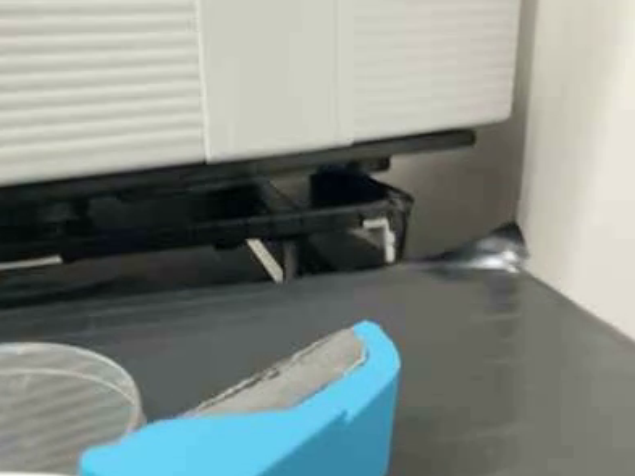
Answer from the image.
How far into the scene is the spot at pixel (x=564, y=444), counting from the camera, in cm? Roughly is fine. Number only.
17
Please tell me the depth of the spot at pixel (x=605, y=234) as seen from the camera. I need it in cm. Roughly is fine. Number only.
39
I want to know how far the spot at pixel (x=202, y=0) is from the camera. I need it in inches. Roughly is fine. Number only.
12
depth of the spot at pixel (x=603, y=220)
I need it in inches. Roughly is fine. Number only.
15
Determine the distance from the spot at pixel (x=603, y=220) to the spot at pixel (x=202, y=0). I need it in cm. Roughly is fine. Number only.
23
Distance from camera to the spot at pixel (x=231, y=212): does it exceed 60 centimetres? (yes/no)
No
